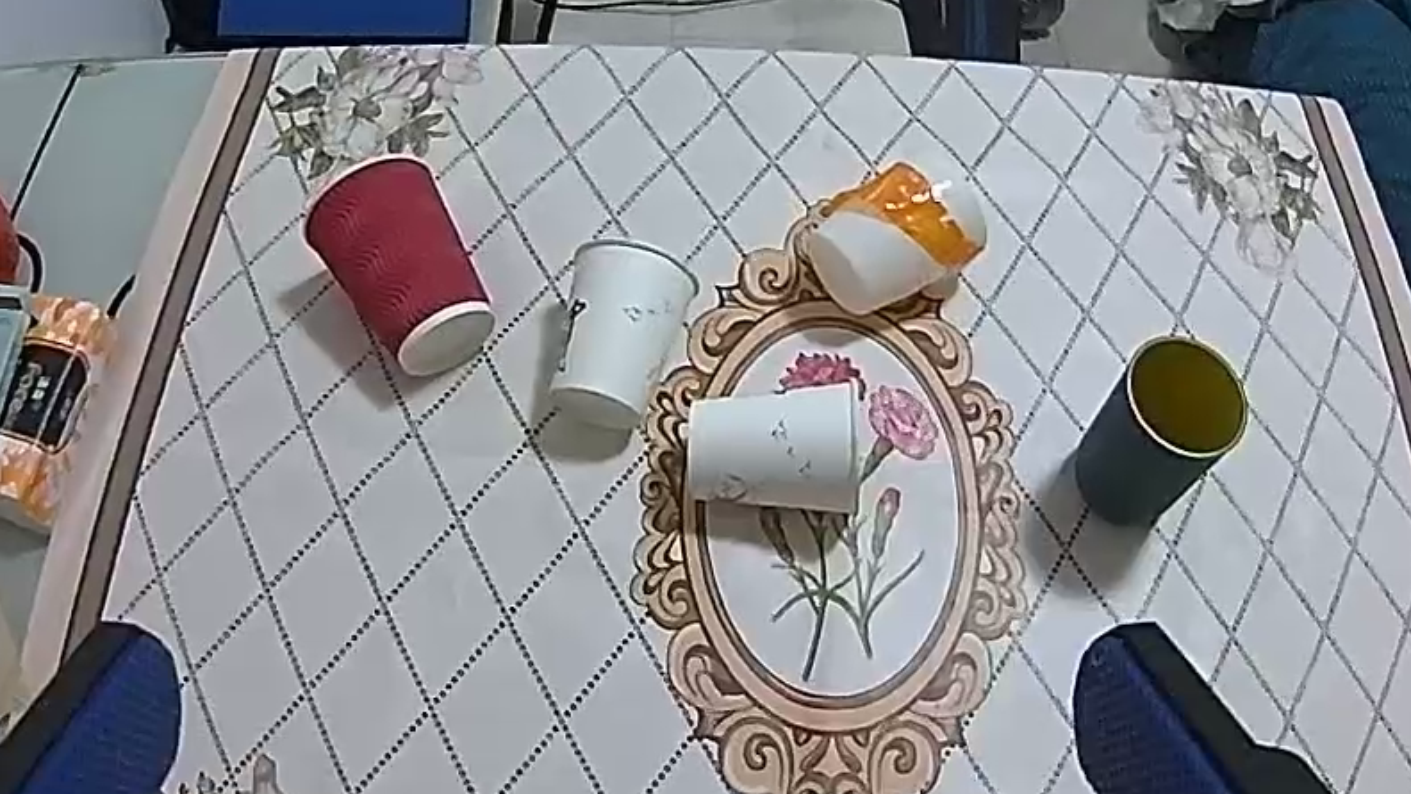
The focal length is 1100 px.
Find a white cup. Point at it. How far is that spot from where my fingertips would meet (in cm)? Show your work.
Where the fingertips would meet: at (619, 595), depth ≈ 13.1 cm
White cup: at (748, 446), depth ≈ 55.1 cm
Forward = object depth - fingertip depth = 55.1 - 13.1 = 42.0 cm
Right of the fingertips ≈ 6.5 cm
Down from the fingertips ≈ 3.5 cm
Distance = √(forward² + right² + down²) = √(42.0² + 6.5² + 3.5²) = 42.6 cm
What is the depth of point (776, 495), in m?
0.556
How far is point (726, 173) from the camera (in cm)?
72.4
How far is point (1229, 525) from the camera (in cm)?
57.2
